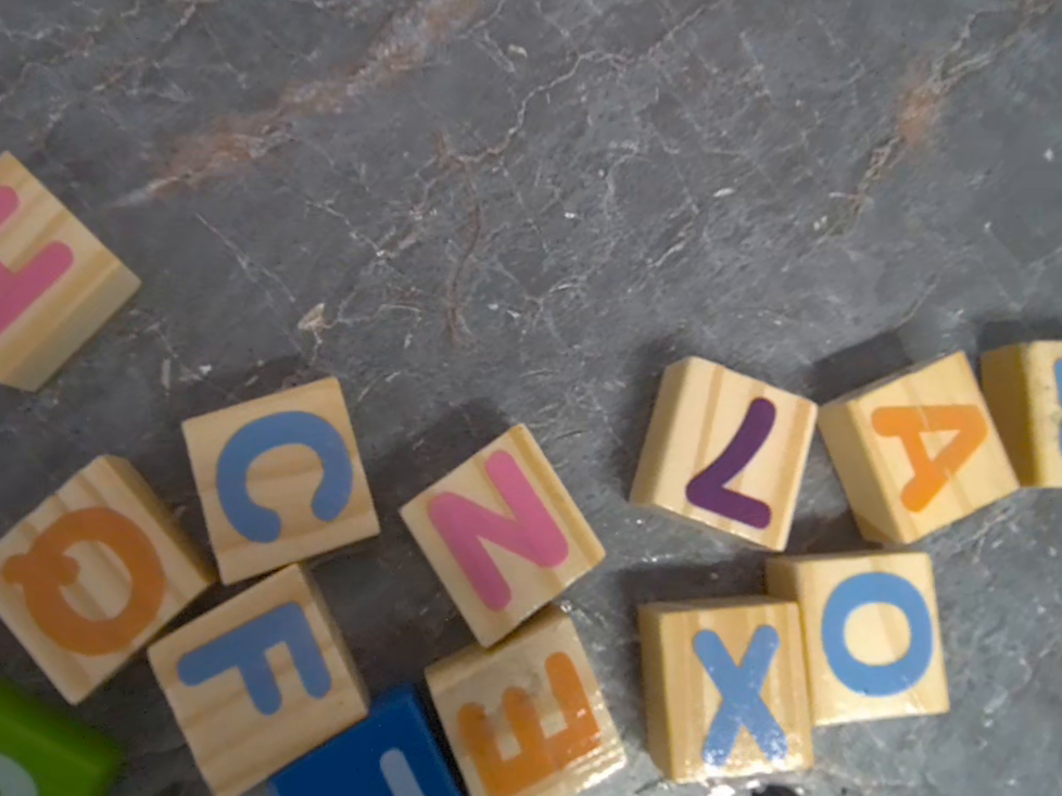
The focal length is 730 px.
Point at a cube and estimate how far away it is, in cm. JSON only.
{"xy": [99, 567], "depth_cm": 12.9}
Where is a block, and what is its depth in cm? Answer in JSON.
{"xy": [4, 268], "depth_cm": 13.4}
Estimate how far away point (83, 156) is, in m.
0.152
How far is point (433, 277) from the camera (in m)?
0.158
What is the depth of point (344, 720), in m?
0.133
